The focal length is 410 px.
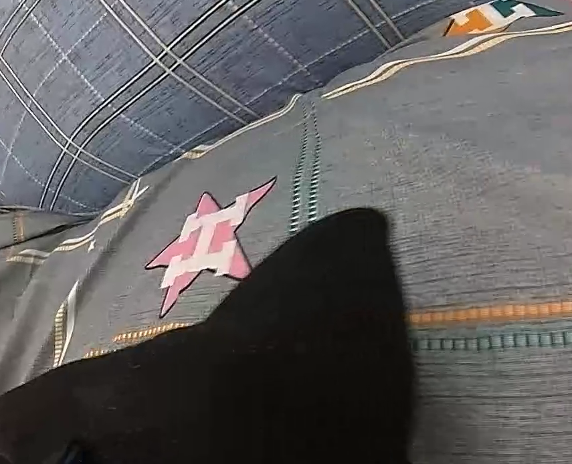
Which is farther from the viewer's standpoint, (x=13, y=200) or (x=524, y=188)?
(x=13, y=200)

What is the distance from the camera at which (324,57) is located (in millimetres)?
328

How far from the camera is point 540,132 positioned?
0.151 m

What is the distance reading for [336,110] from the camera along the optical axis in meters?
0.258

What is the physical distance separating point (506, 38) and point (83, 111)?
1.246 feet

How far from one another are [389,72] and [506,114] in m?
0.109

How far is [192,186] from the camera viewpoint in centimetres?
31.6

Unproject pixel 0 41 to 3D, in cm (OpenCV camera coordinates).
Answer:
(-29.5, -23.8, 34.3)

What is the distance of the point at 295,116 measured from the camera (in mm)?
291

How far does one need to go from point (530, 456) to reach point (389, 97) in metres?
0.204

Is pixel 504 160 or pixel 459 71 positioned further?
pixel 459 71

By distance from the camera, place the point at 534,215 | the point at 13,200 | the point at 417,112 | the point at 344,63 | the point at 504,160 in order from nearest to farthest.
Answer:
the point at 534,215, the point at 504,160, the point at 417,112, the point at 344,63, the point at 13,200

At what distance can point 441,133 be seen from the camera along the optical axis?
186mm

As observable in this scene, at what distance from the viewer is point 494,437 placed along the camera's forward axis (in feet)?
0.314

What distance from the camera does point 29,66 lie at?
35.7cm

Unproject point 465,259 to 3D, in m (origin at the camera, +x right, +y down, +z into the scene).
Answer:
(0.063, 0.007, 0.135)

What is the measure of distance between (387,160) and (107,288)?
22.7cm

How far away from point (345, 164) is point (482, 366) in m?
0.131

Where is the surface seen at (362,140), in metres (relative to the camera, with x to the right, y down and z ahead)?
(0.042, -0.051, 0.220)

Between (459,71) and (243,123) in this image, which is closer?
(459,71)

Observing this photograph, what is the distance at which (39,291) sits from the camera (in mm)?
398

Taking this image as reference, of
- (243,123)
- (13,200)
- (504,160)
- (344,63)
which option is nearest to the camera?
(504,160)

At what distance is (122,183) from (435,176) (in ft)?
1.241
